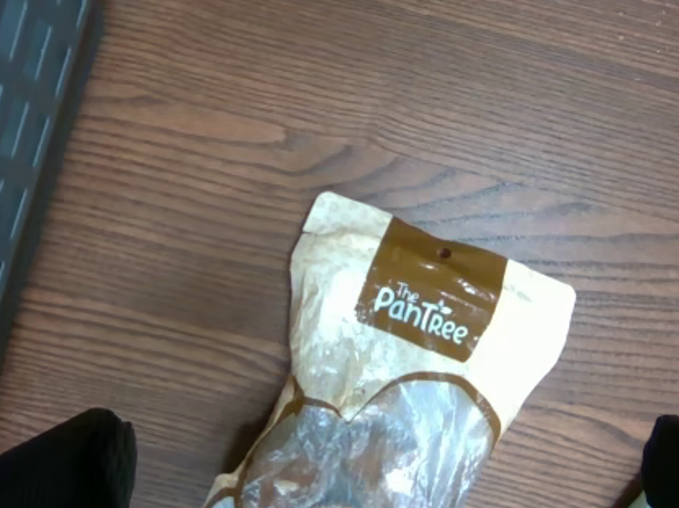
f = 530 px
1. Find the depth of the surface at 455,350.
Close to 27.5 centimetres.
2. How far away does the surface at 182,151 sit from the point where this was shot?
I'd say 31.3 centimetres.
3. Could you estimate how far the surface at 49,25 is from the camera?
Somewhere near 24.6 centimetres.
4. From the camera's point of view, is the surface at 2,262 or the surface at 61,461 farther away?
The surface at 2,262.
